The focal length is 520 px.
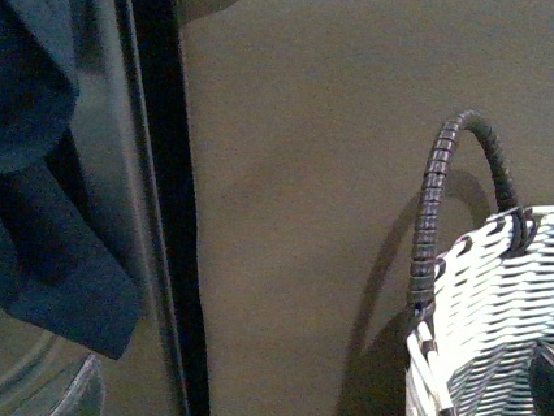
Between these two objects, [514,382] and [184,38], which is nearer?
[184,38]

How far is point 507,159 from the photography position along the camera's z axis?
0.354 meters

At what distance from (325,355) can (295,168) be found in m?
0.170

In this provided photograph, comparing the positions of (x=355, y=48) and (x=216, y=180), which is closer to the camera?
(x=355, y=48)

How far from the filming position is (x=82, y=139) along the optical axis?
32.7 centimetres

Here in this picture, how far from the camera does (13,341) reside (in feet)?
1.336

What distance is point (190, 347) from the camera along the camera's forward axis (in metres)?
0.451

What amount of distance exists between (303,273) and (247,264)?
4.3cm

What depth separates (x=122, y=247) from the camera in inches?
14.32

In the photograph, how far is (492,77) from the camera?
0.330m

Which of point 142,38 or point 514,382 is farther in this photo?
point 514,382

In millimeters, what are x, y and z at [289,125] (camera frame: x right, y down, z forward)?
(8, -54, 345)

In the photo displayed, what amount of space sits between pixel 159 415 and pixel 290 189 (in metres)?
0.236

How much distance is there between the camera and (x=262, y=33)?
320 millimetres

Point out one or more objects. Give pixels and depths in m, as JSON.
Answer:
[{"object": "dark handle", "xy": [433, 190], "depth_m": 0.247}, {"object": "white woven basket", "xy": [522, 265], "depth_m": 0.361}, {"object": "beige panel", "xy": [301, 187], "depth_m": 0.364}]

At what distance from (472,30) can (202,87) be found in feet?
0.550

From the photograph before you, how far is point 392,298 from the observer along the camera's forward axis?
403 millimetres

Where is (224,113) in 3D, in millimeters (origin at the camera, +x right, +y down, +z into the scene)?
(-35, -61, 343)
